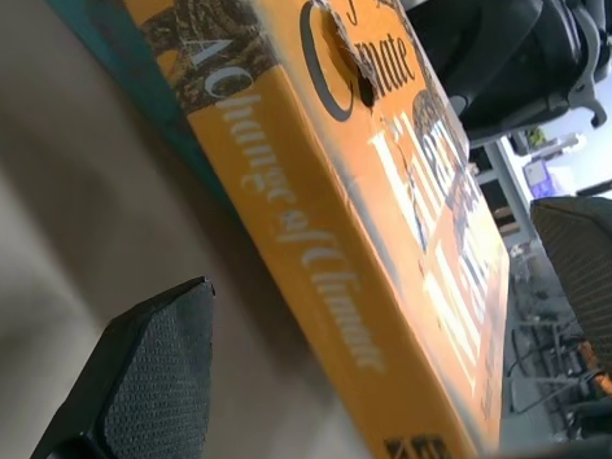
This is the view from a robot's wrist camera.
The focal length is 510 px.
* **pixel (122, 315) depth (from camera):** 89 mm.
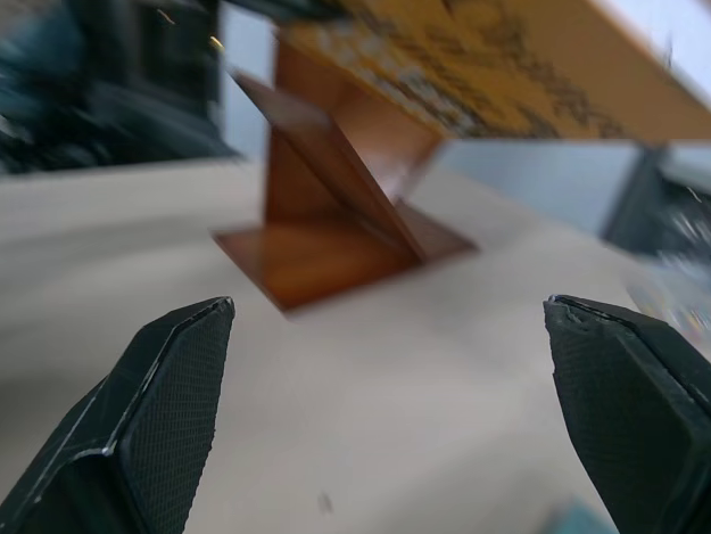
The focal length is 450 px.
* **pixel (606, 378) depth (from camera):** 77 mm.
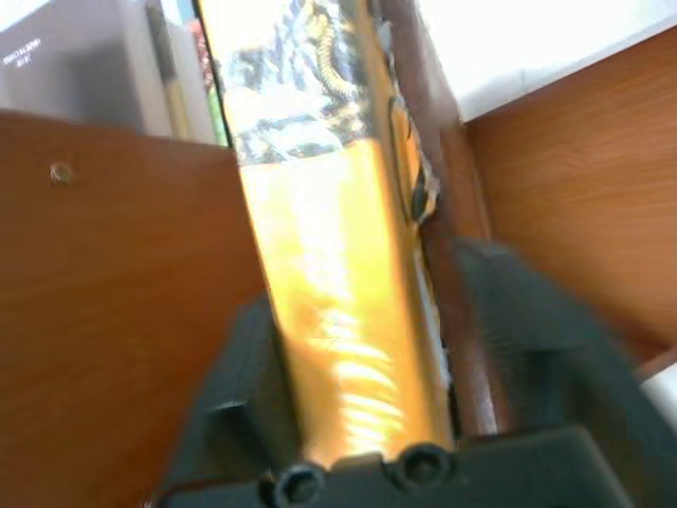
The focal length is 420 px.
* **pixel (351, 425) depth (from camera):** 84 mm.
